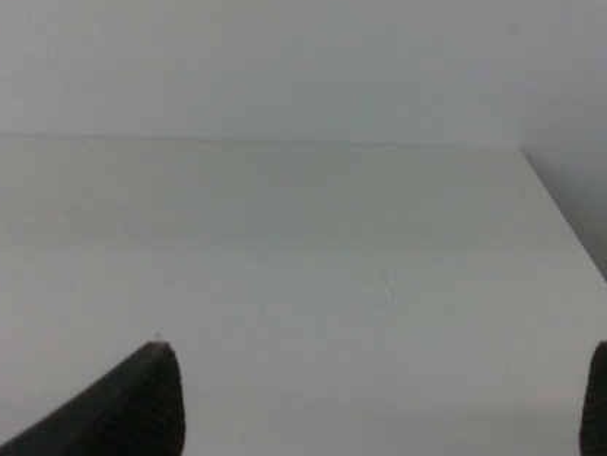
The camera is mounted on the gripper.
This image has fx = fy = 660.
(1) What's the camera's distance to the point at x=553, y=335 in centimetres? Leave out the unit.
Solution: 38.6
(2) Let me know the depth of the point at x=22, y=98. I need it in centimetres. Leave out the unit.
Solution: 62.3
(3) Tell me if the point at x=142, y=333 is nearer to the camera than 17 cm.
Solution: no
